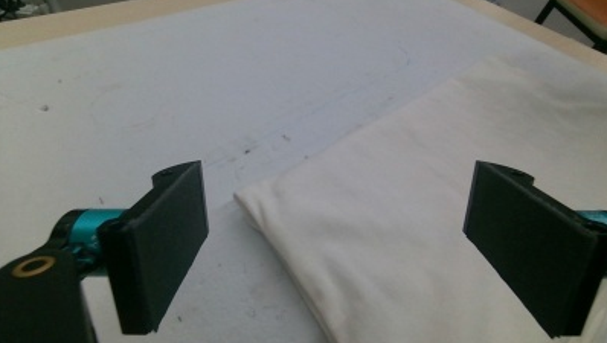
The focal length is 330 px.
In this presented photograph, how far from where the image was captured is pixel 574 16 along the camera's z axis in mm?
1307

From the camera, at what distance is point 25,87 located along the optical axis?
252 mm

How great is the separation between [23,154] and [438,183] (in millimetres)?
279

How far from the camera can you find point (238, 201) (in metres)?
0.205

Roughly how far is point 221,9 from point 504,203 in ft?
1.219

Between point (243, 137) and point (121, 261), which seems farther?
point (243, 137)

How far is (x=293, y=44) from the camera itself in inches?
13.43

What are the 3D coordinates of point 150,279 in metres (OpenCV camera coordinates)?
(-0.033, 0.024, 0.072)

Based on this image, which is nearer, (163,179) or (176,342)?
(163,179)

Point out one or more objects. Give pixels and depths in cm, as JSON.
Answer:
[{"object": "cloth", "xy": [441, 221], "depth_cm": 21.7}]

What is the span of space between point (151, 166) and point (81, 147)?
0.051 m

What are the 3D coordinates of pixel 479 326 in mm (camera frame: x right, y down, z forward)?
(95, 84, 175)

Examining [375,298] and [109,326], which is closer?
[109,326]

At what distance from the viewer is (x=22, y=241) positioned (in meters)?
0.175

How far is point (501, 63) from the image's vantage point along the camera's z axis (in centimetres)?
37.5

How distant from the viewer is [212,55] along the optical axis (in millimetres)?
311

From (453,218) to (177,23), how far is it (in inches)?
12.53

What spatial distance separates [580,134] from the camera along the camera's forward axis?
0.993ft
